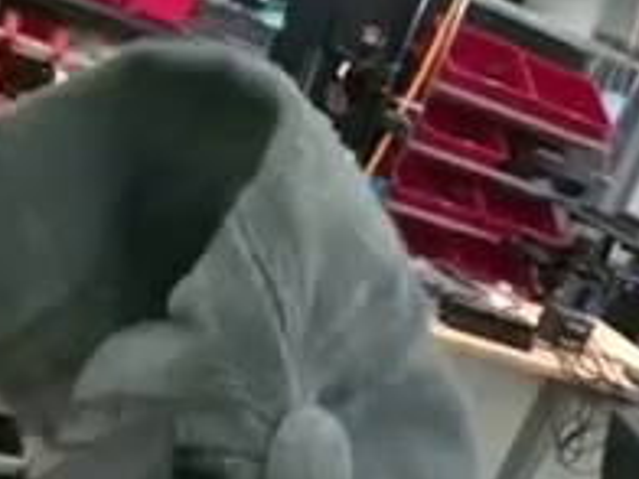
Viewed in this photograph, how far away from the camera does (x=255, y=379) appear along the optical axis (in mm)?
114

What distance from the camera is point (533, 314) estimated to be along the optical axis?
301.6cm

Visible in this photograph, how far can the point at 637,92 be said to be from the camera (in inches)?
236.70

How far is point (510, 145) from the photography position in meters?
5.834

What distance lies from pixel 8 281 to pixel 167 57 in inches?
1.37

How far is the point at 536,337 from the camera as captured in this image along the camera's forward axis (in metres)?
2.893

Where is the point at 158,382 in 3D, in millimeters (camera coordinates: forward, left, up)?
(116, 18, -16)

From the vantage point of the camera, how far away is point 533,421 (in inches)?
124.39

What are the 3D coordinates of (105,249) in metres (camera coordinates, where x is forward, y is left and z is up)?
(0.132, 0.027, -0.001)

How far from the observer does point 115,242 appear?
5.22 inches

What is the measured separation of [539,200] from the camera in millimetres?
5784

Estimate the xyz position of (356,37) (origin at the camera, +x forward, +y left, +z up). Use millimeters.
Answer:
(5472, -187, 1033)

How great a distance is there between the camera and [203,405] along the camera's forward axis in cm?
11.4
